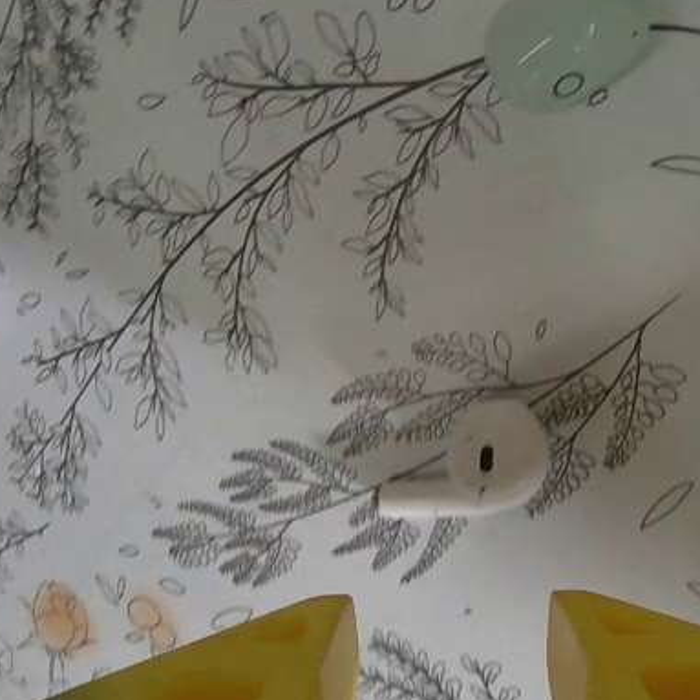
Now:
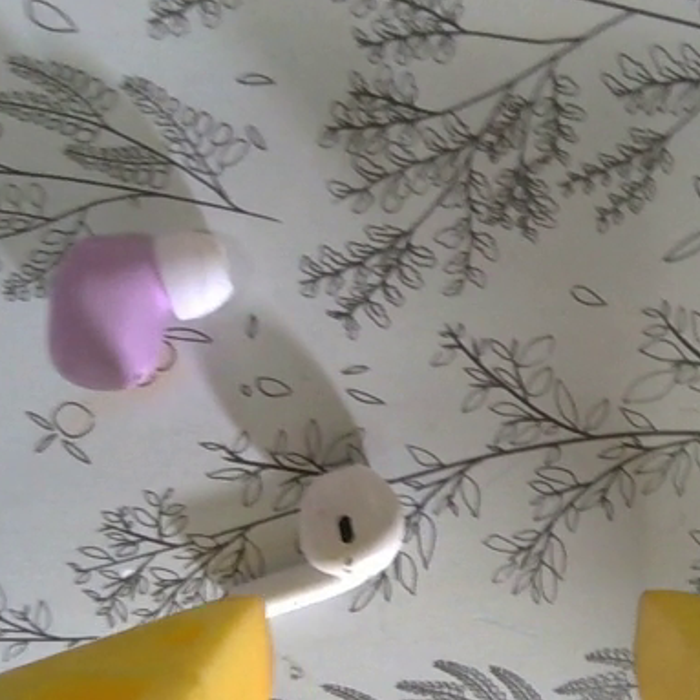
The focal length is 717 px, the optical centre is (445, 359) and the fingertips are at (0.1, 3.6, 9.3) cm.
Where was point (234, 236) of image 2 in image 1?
out of view
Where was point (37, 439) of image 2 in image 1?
out of view
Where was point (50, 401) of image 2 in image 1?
out of view
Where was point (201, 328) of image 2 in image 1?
out of view
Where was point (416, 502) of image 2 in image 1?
[146, 334]
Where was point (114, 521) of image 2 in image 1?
[13, 439]
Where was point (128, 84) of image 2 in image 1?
out of view
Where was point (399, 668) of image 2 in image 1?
[212, 470]
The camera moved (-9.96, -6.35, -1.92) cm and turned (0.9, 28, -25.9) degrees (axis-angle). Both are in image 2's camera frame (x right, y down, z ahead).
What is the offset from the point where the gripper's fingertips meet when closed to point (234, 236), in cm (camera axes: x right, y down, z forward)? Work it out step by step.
In image 1: out of view, so can't triangulate
Estimated depth ≈ 10.5 cm
Right of the camera = (x - centre x) · depth / focal length = (234 - 445) · 10.5 / 717 = -3.1 cm
Down from the camera = (y - centre y) · depth / focal length = (236 - 359) · 10.5 / 717 = -1.8 cm
Offset = (right, down, depth) - fingertips = (-3.1, -1.8, 10.5) - (0.1, 3.6, 9.3) = (-3.2, -5.4, 1.2) cm
Is that point where the fingertips would close? no
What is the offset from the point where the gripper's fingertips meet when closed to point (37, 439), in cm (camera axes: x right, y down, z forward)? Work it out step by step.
In image 1: out of view, so can't triangulate
Estimated depth ≈ 10.8 cm
Right of the camera = (x - centre x) · depth / focal length = (37 - 445) · 10.8 / 717 = -6.1 cm
Down from the camera = (y - centre y) · depth / focal length = (439 - 359) · 10.8 / 717 = 1.2 cm
Offset = (right, down, depth) - fingertips = (-6.1, 1.2, 10.8) - (0.1, 3.6, 9.3) = (-6.2, -2.4, 1.5) cm
Is that point where the fingertips would close? no
